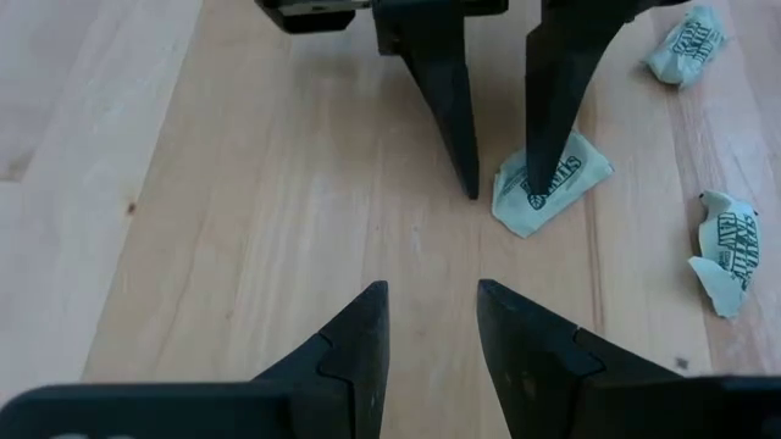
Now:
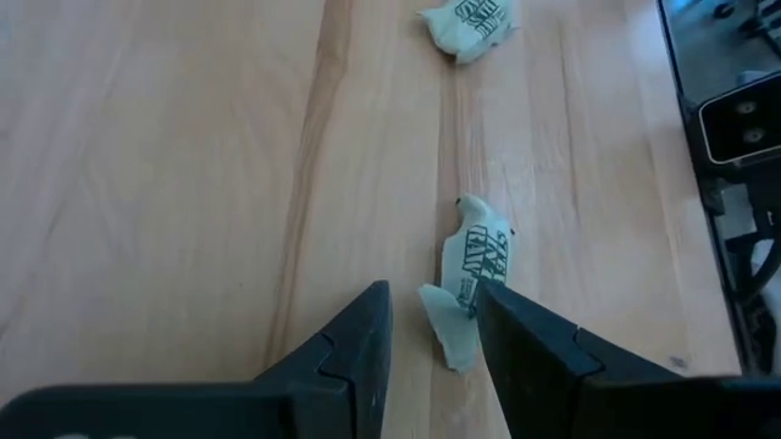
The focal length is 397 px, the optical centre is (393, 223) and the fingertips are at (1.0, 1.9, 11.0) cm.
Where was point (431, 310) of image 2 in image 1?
[701, 274]
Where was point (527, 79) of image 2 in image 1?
[748, 80]
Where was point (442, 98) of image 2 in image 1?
[671, 119]
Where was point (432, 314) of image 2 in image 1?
[701, 276]
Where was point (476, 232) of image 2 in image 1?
[726, 217]
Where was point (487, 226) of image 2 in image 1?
[734, 211]
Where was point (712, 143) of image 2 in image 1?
out of view
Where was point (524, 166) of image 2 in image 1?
[757, 156]
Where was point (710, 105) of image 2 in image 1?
out of view
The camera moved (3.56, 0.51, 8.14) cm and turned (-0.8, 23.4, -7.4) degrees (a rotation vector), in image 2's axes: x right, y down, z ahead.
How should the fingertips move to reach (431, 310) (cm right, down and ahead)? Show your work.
Same point in image 1: (701, 274)
Lens distortion: too large to triangulate
Depth by eye: about 10.6 cm
Right of the camera = (x - centre x) * depth / focal length = (431 - 393) * 10.6 / 397 = 1.0 cm
Down from the camera = (y - centre y) * depth / focal length = (310 - 223) * 10.6 / 397 = 2.3 cm
From the fingertips = (right, down, depth) - fingertips = (1.0, 2.3, 10.6) - (1.0, 1.9, 11.0) = (0.0, 0.4, -0.4) cm
Between the fingers? yes
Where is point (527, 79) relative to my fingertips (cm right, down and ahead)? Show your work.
Same point in image 1: (748, 80)
Lens distortion: small
With the camera's turn undone = (748, 80) rotated by (0.8, -23.4, 7.4) degrees = (537, 134)
Disparity in y = 134 - 79 = 55 px
Pixels from centre = 134 - 223 = -89 px
Depth = (focal length * move down - pixels from centre * move ahead) / disparity = (397 * 0.51 - (-89) * 8.14) / 55 = (202.47 - (-724.46)) / 55 = 926.93 / 55 = 16.9 cm
Right of the camera = (x - centre x) * depth / focal length = (527 - 393) * 16.9 / 397 = 5.7 cm
Down from the camera = (y - centre y) * depth / focal length = (79 - 223) * 16.9 / 397 = -6.1 cm
From the fingertips = (right, down, depth) - fingertips = (5.7, -6.1, 16.9) - (1.0, 1.9, 11.0) = (4.7, -8.0, 5.9) cm
Between the fingers? no
